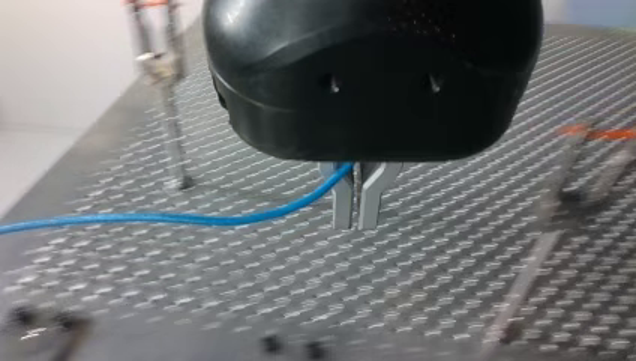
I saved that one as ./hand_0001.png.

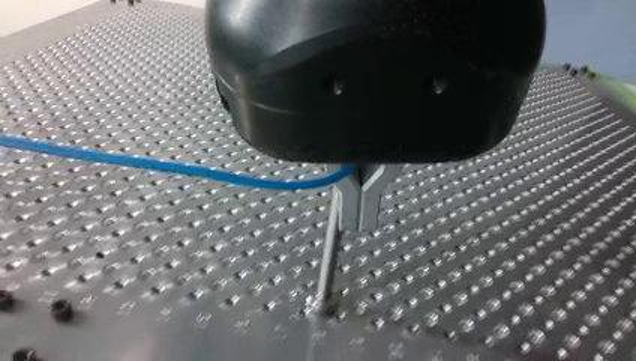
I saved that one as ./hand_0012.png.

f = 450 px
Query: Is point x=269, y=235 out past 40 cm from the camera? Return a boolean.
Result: False
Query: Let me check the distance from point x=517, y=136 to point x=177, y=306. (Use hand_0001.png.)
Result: Somewhere around 39.9 cm.
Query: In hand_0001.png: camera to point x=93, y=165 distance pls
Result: Around 44.9 cm.
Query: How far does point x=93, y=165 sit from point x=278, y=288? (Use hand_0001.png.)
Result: The distance is about 23.9 cm.
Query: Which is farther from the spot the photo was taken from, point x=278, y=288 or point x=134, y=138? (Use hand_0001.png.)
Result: Point x=134, y=138, by depth.
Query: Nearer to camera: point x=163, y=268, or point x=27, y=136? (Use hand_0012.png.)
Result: It's point x=163, y=268.
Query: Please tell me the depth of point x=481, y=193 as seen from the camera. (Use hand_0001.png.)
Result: Looks like 43.9 cm.
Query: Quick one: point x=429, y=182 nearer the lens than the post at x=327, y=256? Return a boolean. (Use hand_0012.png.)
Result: False
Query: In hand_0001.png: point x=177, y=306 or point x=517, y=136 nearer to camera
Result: Point x=177, y=306 is closer.
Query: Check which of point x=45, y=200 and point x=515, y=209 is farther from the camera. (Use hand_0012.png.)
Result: The farther one is point x=515, y=209.
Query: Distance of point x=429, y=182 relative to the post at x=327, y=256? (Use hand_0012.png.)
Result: They're about 17.9 cm apart.
